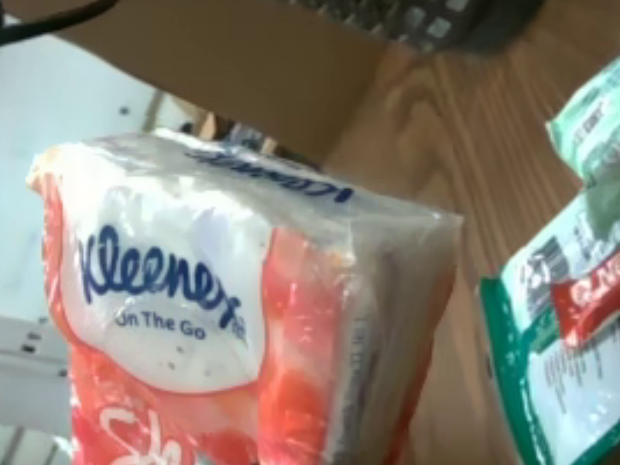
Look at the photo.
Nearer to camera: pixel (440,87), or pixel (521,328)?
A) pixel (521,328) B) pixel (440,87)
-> A
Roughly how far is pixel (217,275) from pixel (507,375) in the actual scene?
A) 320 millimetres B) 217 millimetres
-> A
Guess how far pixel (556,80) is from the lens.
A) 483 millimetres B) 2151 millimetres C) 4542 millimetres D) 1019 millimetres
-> A
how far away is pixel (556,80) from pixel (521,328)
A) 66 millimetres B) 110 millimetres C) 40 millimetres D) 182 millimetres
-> D
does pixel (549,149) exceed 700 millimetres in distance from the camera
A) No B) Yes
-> A
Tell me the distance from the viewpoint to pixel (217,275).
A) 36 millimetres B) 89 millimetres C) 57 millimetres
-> B
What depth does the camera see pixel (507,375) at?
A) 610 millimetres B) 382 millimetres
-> B
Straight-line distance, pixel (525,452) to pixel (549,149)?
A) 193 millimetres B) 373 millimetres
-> A
